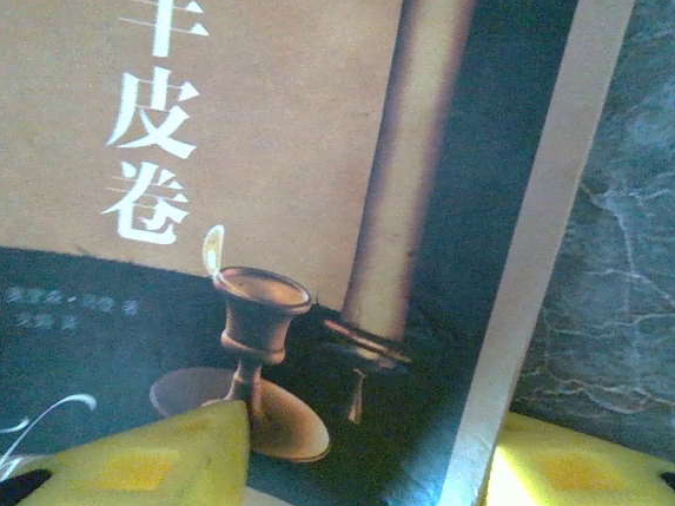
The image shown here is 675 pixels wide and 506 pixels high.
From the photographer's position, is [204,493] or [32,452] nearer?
[204,493]

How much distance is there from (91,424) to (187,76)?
75mm

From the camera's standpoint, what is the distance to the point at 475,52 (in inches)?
2.66

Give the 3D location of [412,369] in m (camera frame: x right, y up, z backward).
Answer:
(0.013, -0.020, -0.077)

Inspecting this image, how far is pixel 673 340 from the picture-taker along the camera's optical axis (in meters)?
0.069

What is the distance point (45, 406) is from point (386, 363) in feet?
0.249

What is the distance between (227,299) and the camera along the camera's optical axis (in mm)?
88

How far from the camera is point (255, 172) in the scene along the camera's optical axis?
8.4 cm

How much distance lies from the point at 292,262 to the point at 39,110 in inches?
2.29

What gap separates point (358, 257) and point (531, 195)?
0.030m

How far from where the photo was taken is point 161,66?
0.276 ft

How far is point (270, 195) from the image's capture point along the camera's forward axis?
0.275 ft

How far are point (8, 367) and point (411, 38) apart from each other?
10.5cm

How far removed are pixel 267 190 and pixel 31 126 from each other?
0.050 meters

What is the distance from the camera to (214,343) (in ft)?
0.295

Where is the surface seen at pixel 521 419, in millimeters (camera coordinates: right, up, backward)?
(33, -30, -81)

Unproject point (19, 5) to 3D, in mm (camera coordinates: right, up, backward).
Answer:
(-60, 47, -89)

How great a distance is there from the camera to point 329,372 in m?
0.085

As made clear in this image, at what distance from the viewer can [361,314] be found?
8.1cm

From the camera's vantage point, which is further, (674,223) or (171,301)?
(171,301)
